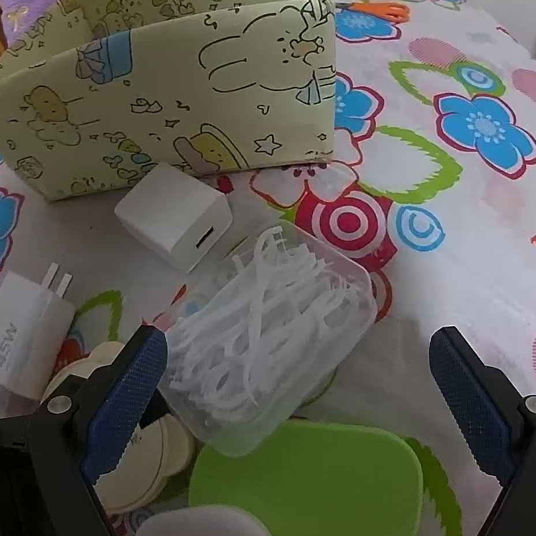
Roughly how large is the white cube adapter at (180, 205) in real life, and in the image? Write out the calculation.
Real size ≈ 4.0 cm
Endpoints: (147, 246), (200, 181)
Size in pixels = sqrt((200 - 147)^2 + (246 - 181)^2) = 84 px
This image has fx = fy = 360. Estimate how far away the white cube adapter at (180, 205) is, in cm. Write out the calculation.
Depth = focal length * real size / size in pixels = 360 * 4.0 / 84 = 17.1 cm
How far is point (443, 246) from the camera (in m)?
0.167
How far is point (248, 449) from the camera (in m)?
0.112
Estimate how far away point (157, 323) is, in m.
0.156
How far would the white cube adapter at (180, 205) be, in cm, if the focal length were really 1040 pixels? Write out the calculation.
Depth = focal length * real size / size in pixels = 1040 * 4.0 / 84 = 49.5 cm
